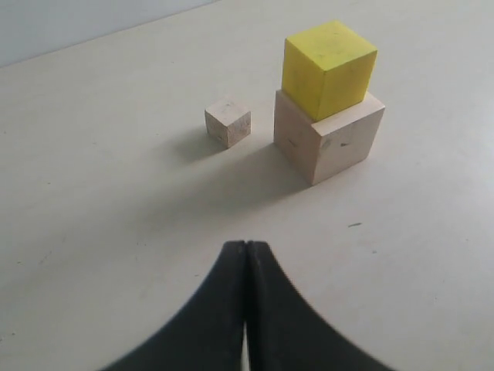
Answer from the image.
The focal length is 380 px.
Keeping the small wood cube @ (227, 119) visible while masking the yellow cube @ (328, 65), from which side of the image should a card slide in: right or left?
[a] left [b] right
[b] right
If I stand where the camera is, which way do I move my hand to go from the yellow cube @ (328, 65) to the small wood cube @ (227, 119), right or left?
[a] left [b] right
[a] left
